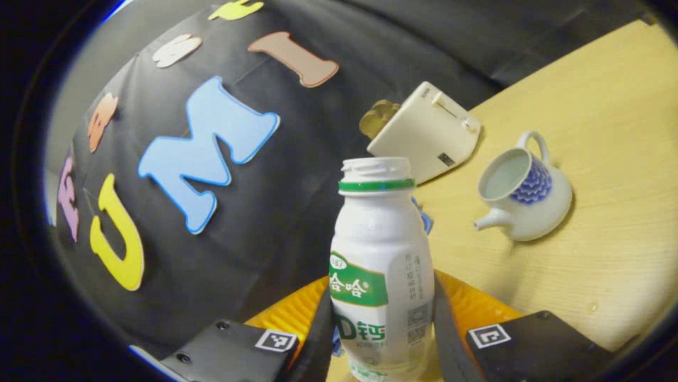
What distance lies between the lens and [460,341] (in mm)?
60

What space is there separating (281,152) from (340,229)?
1.593 feet

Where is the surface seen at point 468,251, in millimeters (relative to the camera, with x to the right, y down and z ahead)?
(156, 88, 240)

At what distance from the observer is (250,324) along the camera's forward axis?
0.269ft

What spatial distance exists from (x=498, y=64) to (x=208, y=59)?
3.228ft

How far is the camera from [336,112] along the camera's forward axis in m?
0.62

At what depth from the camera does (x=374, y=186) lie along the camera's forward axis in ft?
0.33

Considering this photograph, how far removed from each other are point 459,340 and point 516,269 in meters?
0.14

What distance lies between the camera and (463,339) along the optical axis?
62 millimetres

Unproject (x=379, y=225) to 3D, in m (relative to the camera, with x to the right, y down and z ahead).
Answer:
(0.018, 0.018, 0.099)

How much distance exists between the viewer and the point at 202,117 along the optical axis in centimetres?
50.9

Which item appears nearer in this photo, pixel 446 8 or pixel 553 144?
pixel 553 144

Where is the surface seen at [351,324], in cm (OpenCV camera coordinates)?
(0.3, 8.3, 10.5)

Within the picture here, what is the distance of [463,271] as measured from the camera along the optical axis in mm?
221

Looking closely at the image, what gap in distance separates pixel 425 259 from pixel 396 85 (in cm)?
74.2

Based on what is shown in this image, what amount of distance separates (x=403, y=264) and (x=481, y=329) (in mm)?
50

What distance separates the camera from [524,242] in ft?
0.53

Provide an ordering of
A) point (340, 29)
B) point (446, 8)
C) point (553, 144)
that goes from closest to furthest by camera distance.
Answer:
point (553, 144) < point (446, 8) < point (340, 29)

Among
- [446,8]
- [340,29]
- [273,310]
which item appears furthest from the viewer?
[340,29]

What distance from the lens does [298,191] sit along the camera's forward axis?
0.55 meters

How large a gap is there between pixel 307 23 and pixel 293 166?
2.122 ft

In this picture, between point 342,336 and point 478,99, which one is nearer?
point 342,336

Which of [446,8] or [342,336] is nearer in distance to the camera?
[342,336]
